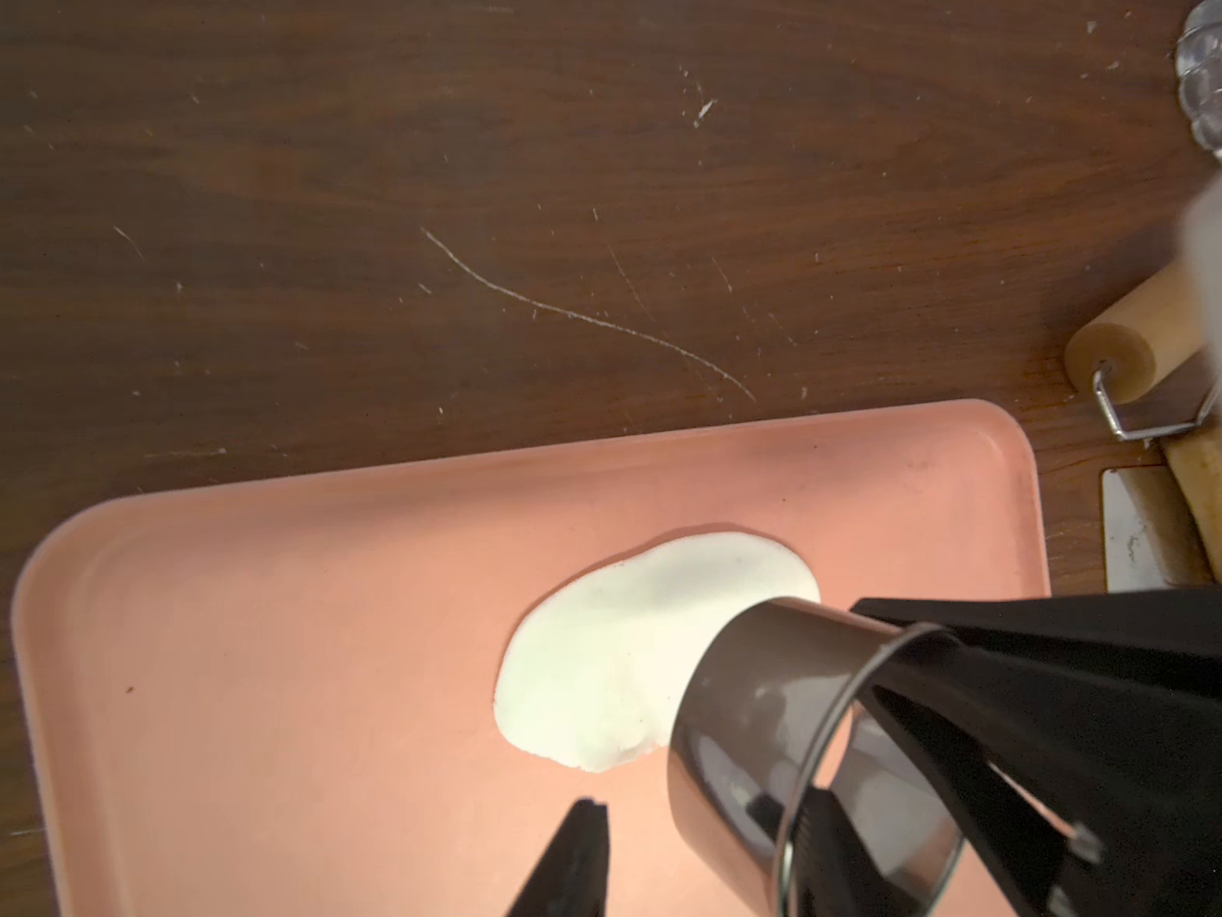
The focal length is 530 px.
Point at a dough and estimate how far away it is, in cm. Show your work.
Position in the image: (604, 651)
Edge pixels: (523, 750), (749, 534)
Span in pixels = √((749 - 523)² + (750 - 534)²) = 313 px
Real span ≈ 12.0 cm
Depth = focal length × real span / span in pixels = 530 × 12.0 / 313 = 20.3 cm
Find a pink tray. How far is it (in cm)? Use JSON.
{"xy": [260, 637], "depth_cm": 18.2}
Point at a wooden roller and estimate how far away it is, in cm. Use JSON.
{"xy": [1141, 337], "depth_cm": 24.3}
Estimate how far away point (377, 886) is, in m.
0.188
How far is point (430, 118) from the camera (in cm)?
20.1
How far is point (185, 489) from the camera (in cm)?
17.8
